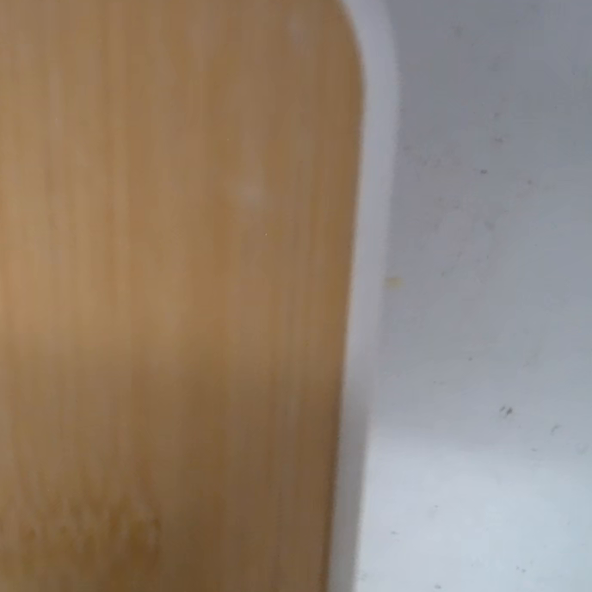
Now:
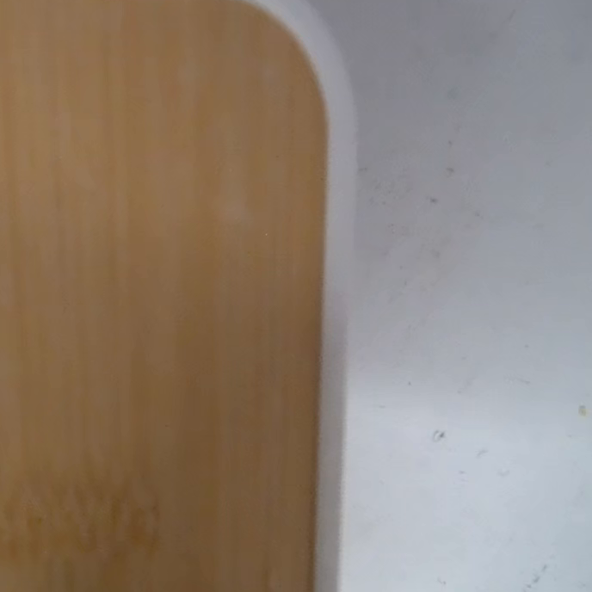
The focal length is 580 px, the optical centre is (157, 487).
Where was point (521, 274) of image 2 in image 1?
[583, 239]
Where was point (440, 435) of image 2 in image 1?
[508, 411]
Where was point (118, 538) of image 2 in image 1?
moved
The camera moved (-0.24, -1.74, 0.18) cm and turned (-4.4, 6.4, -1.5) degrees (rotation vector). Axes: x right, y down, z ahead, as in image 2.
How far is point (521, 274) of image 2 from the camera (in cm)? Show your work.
In image 1: (583, 239)
Lens distortion: small, but non-square pixels can throw off triangulation
Estimated depth ≈ 17.0 cm
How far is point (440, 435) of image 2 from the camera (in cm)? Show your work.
In image 1: (508, 411)
Lens distortion: small
With the camera's turn undone = (508, 411) rotated by (4.4, -6.4, 1.5) degrees = (431, 379)
Parallax in y = 379 - 435 = -56 px
Pixels from centre = 379 - 487 = -108 px
Depth = (focal length × move down - pixels from centre × move ahead) / parallax = (580 × (-1.74) - (-108) × 0.18) / (-56) = (-1009.2 - (-19.44)) / (-56) = -989.76 / (-56) = 17.7 cm
